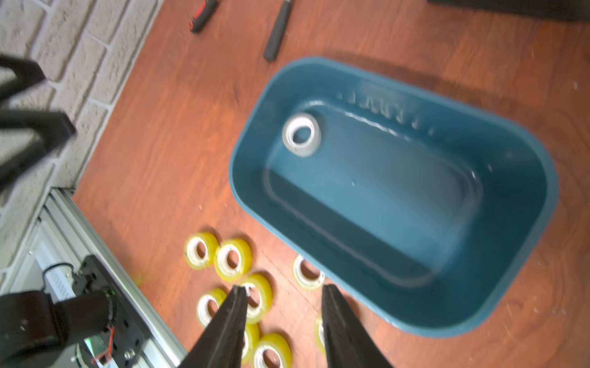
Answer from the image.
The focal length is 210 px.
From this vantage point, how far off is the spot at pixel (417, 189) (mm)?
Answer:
215 mm
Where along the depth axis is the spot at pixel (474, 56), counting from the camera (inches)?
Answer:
8.5 in
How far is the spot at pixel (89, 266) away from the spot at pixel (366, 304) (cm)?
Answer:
46.9 cm
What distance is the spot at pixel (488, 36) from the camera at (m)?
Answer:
0.214 m
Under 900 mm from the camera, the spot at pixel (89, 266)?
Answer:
Yep
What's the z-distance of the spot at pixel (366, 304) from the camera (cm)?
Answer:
16.5 cm
